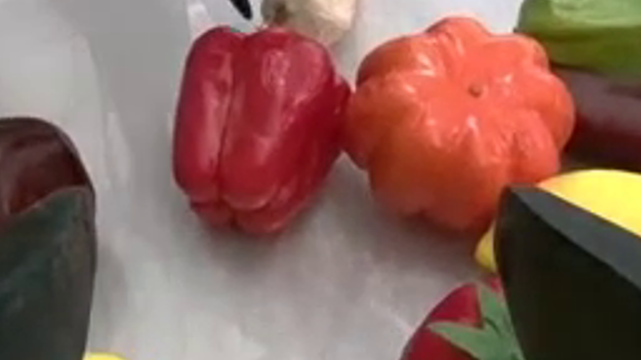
> Estimate the true distance between the red pepper at <256, 136> and the yellow lemon at <624, 196>. In m, please.
About 0.126 m.
> Judging by the image, how wide do you think the red pepper at <256, 136> is, in m?
Looks like 0.065 m.
> What's the camera depth reading for the red pepper at <256, 136>, in m?
It's 0.306 m away.
